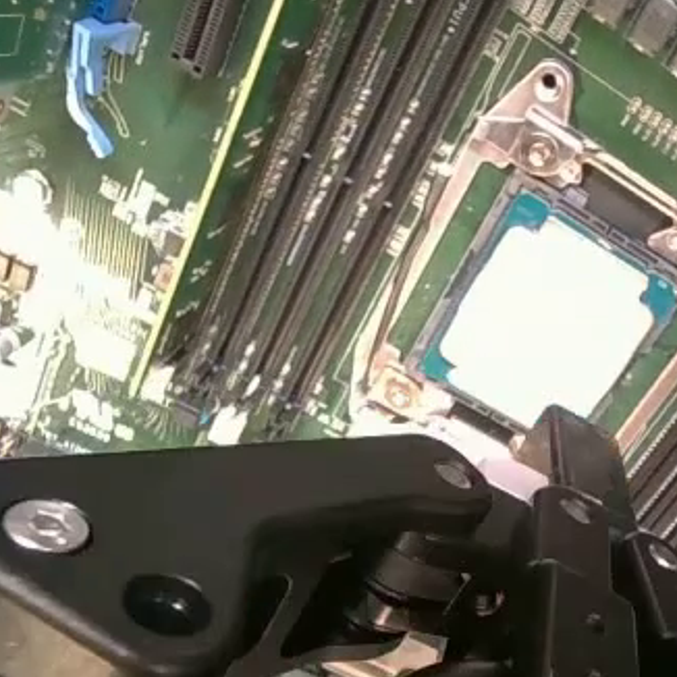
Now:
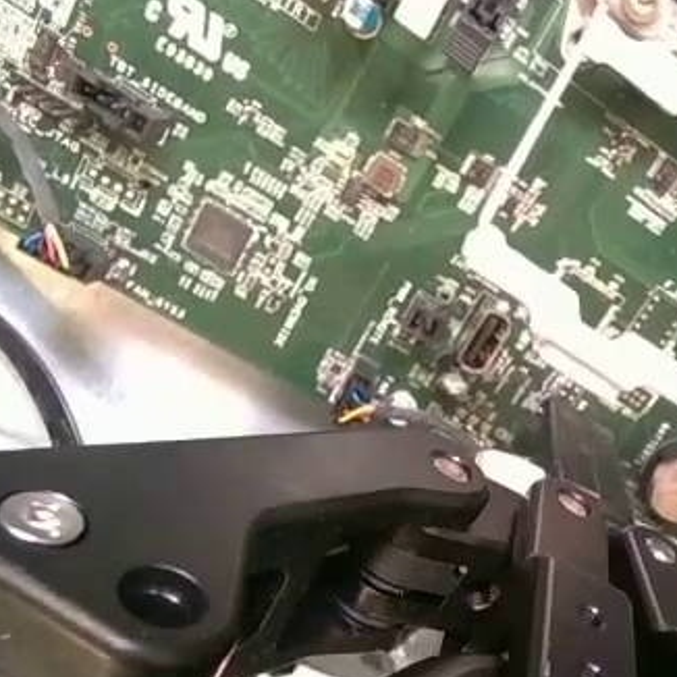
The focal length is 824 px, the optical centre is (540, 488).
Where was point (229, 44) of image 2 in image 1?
[115, 420]
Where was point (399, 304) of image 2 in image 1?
hidden
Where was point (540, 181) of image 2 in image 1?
hidden
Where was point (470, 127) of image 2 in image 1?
hidden
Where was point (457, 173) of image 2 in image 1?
hidden
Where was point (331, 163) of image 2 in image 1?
hidden
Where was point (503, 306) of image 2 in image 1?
hidden
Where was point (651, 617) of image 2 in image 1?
on the gripper
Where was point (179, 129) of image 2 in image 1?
hidden
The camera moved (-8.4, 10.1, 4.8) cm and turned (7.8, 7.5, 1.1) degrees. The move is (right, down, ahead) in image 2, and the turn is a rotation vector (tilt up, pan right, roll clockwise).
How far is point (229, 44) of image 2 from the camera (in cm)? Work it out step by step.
Same point in image 1: (115, 420)
Lens distortion: small
With the camera's turn undone = (115, 420) rotated by (-7.8, -7.5, -1.1) degrees = (-32, 541)
Parallax in y = 541 - 44 = 497 px
Pixels from centre = 541 - 488 = 53 px
Depth = (focal length * move down - pixels from centre * move ahead) / parallax = (824 * 10.1 - 53 * 4.8) / 497 = (8322.4 - 254.4) / 497 = 8068 / 497 = 16.2 cm
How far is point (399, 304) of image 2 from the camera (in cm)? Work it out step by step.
Same point in image 1: hidden, so can't triangulate
Depth by eye: about 18.4 cm
